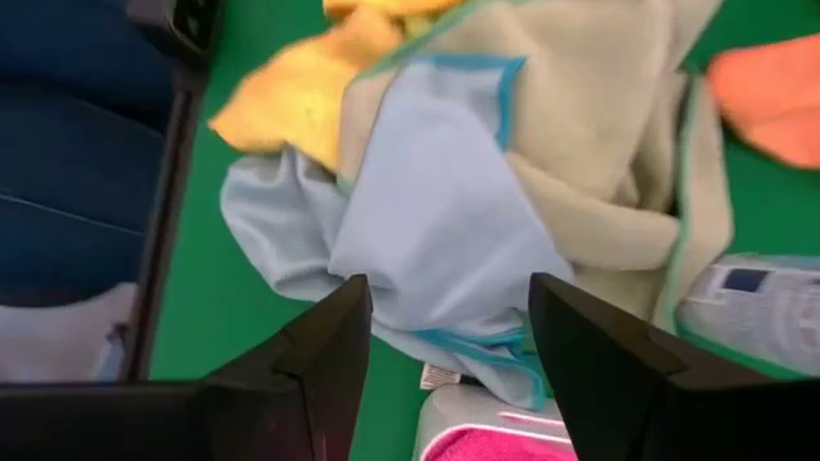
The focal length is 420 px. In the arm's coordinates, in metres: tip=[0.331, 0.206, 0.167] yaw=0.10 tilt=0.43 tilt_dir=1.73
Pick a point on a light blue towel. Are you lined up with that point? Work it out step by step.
Light blue towel: at (433, 228)
Spot straight below the gripper: (436, 284)
Offset right in the image ≈ -0.001 m
Offset up in the image ≈ 0.025 m
Image right, in the arm's axes = (cos(yaw), sin(yaw)) = (cos(0.10), sin(0.10)) = (0.995, 0.100)
Image up, in the arm's axes = (-sin(yaw), cos(yaw)) = (-0.100, 0.995)
Move = offset right · image right + offset up · image up = -0.001 · (0.995, 0.100) + 0.025 · (-0.100, 0.995) = (-0.003, 0.025) m
Goal = tip + move = (0.331, 0.206) + (-0.003, 0.025) = (0.328, 0.231) m
Length of the move = √((-0.003)² + 0.025²) = 0.025 m
Lined up (within 0.02 m)? 0.025 ≥ 0.02, so no
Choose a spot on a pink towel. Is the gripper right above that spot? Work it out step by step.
Pink towel: at (470, 443)
Spot straight below the gripper: (436, 284)
Offset right in the image ≈ 0.021 m
Offset up in the image ≈ -0.092 m
Image right, in the arm's axes = (cos(yaw), sin(yaw)) = (cos(0.10), sin(0.10)) = (0.995, 0.100)
Image up, in the arm's axes = (-sin(yaw), cos(yaw)) = (-0.100, 0.995)
Move = offset right · image right + offset up · image up = 0.021 · (0.995, 0.100) + (-0.092) · (-0.100, 0.995) = (0.030, -0.089) m
Goal = tip + move = (0.331, 0.206) + (0.030, -0.089) = (0.361, 0.117) m
Length of the move = √(0.030² + (-0.089)²) = 0.094 m
Lined up (within 0.02 m)? 0.094 ≥ 0.02, so no
